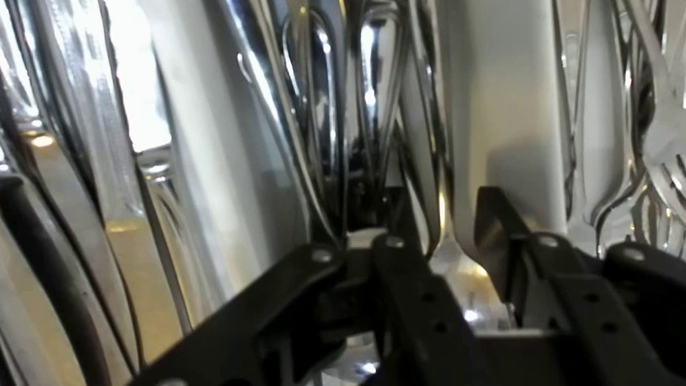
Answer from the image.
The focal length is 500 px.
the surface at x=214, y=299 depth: 17.8cm
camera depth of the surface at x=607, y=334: 8.6cm
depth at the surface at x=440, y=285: 10.2cm
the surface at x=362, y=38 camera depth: 15.6cm
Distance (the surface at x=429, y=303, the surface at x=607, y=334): 3.1cm
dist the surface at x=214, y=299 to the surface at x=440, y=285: 10.1cm
